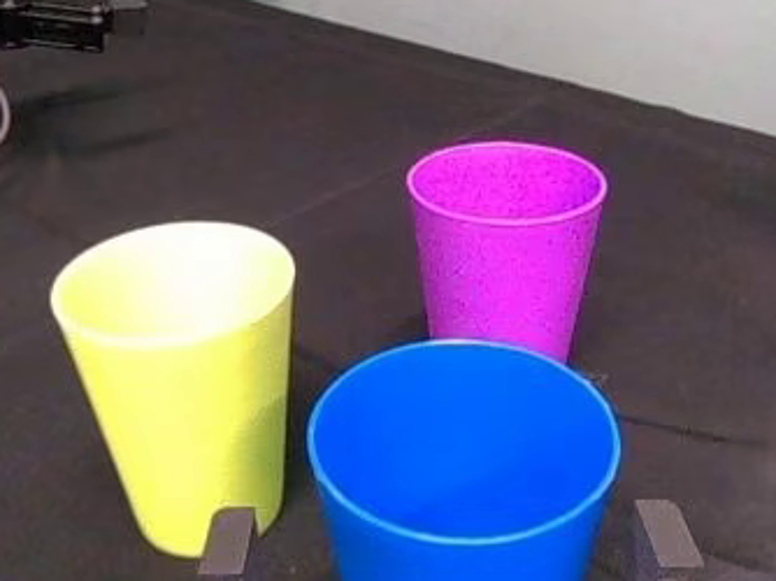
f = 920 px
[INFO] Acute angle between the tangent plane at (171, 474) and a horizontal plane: 82°
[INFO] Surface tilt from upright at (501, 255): 7°
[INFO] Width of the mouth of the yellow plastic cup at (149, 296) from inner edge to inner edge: 6.1cm
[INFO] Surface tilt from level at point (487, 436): 86°
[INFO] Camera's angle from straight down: 59°
